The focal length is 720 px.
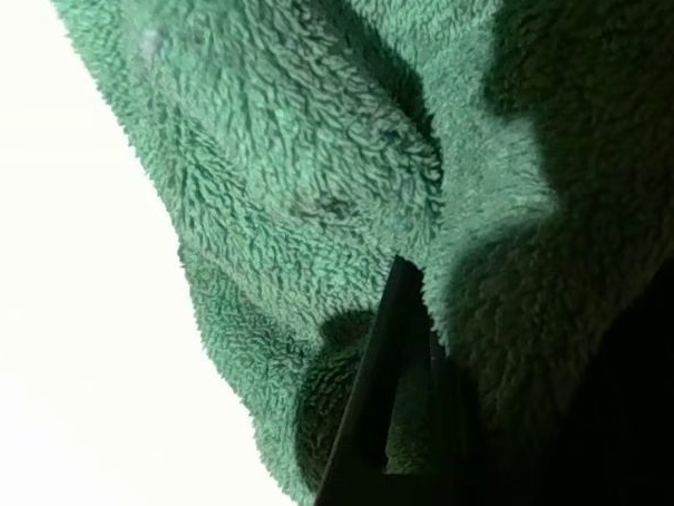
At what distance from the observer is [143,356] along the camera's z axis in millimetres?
184

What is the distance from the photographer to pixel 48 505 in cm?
21.5

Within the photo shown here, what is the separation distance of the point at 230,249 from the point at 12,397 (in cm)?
9.6

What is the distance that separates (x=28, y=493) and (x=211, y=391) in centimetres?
7.3

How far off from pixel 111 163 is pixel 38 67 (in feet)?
0.08

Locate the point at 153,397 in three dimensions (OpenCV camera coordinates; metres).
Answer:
(-0.045, 0.036, 0.188)

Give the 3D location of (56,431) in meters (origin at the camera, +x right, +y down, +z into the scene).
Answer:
(-0.073, 0.047, 0.202)

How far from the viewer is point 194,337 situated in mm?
177

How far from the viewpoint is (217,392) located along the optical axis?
0.18 meters

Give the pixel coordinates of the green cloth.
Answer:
(362, 101)

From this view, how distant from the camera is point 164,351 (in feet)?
0.60

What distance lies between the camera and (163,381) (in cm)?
18.5

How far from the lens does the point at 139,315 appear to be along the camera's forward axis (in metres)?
0.18

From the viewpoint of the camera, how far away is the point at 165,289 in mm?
175

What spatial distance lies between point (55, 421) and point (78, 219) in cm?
6.0
